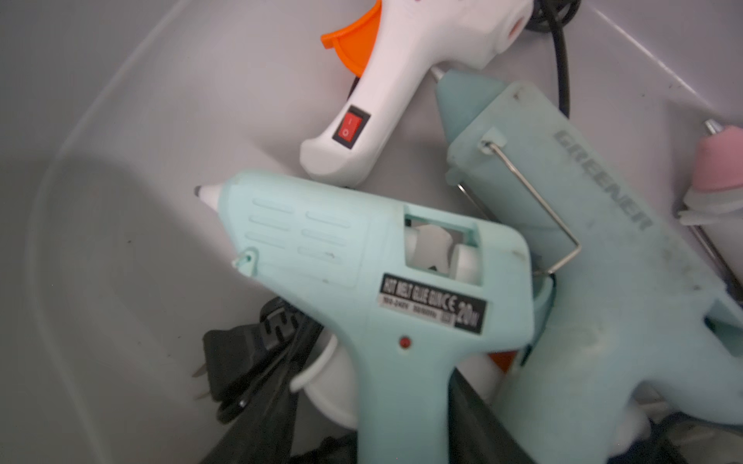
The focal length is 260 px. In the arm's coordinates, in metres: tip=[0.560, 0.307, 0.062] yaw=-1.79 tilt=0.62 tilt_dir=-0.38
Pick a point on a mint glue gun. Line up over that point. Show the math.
Mint glue gun: at (362, 261)
Spot straight below the gripper: (366, 377)
Error right in the picture ≈ -0.005 m
Error up in the picture ≈ 0.039 m
Picture right, in the arm's axes = (cos(yaw), sin(yaw)) = (cos(-1.79), sin(-1.79)) = (-0.217, -0.976)
Picture up, in the arm's axes = (-sin(yaw), cos(yaw)) = (0.976, -0.217)
Move = error right × picture right + error up × picture up = -0.005 × (-0.217, -0.976) + 0.039 × (0.976, -0.217) = (0.039, -0.004) m
Target = tip + move = (0.560, 0.307) + (0.039, -0.004) = (0.599, 0.303) m
Distance to move = √(0.039² + (-0.004)²) = 0.039 m
Already lined up (within 0.02 m)? 0.039 ≥ 0.02, so no
